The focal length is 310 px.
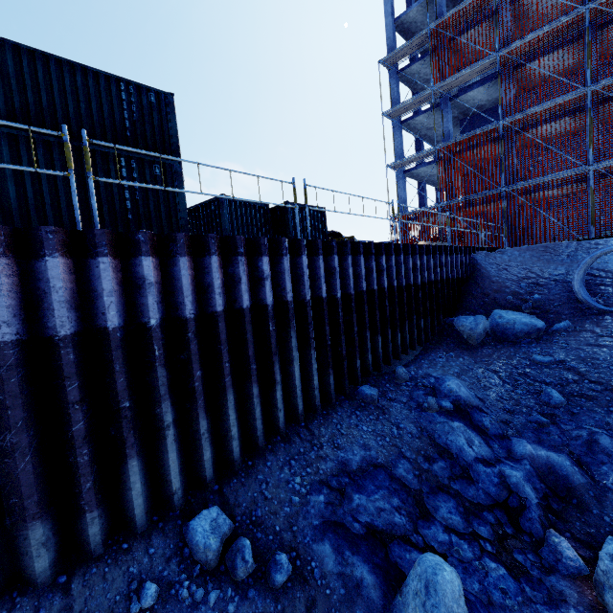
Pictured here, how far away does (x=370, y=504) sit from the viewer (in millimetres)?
4938

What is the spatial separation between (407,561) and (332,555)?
107 centimetres

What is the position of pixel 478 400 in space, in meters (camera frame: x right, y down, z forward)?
(4.07, 2.23, 7.25)

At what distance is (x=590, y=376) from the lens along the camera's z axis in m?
7.44

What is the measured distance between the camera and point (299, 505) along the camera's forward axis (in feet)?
15.5

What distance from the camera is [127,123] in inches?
337

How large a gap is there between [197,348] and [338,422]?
3365 mm

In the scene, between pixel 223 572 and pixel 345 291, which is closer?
pixel 223 572

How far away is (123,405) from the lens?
3.97 metres

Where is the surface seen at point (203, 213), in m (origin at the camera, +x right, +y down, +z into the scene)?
(-4.04, -3.66, 12.02)

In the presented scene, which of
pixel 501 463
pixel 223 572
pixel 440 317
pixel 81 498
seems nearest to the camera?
pixel 81 498

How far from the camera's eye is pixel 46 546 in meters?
3.44

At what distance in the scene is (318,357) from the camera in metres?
6.71

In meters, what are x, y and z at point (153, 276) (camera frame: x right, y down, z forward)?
(-2.12, -0.42, 4.26)

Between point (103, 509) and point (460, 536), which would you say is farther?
point (460, 536)

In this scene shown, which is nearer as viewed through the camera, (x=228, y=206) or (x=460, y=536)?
(x=460, y=536)

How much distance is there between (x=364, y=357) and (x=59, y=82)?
1022 centimetres

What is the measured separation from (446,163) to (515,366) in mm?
19917

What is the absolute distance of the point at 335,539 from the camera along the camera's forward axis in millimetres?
4387

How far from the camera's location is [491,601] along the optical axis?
396 cm

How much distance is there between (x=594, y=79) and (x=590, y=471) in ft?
73.4

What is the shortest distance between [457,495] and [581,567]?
1.66m

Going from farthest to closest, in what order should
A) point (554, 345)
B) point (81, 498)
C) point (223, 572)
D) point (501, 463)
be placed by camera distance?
point (554, 345)
point (501, 463)
point (223, 572)
point (81, 498)
